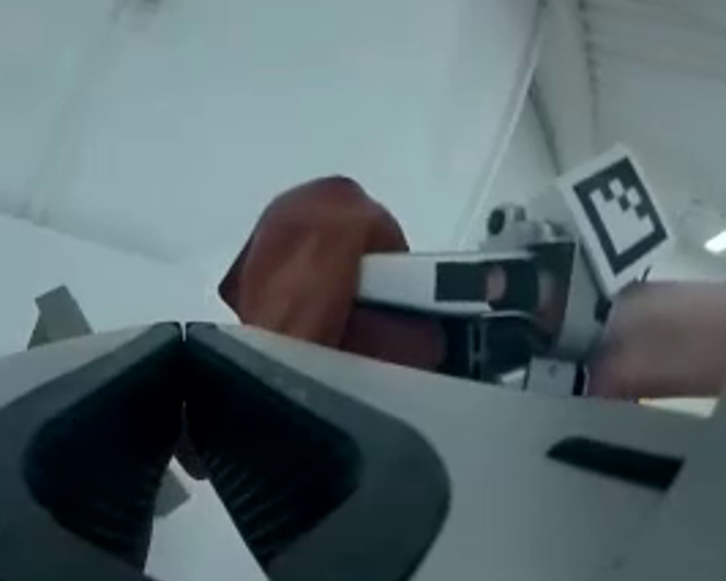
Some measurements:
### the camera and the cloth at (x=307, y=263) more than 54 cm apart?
no

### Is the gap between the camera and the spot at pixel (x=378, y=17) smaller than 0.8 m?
no

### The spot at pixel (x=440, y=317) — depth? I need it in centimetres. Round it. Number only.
24

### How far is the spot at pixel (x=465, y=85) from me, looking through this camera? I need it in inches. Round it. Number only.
63

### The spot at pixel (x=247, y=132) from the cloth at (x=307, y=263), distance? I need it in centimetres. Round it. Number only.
71

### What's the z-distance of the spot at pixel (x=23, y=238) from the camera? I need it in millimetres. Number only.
485

